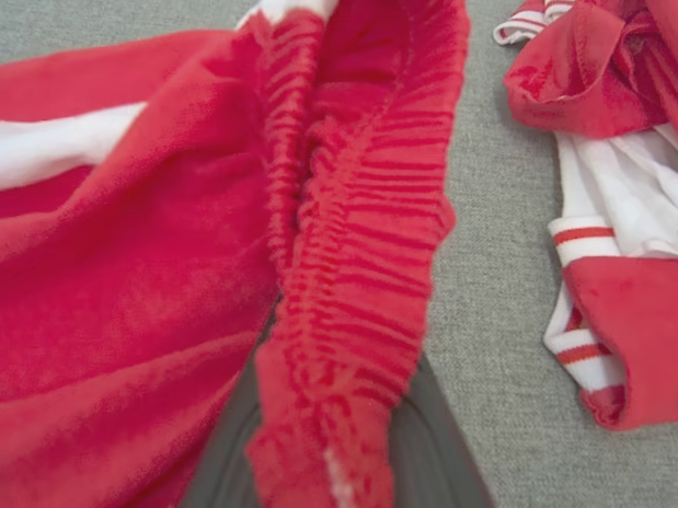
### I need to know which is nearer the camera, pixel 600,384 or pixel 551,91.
pixel 600,384

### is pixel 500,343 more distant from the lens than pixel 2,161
yes

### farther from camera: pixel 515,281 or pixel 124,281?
pixel 515,281

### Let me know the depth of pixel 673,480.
13.2 cm

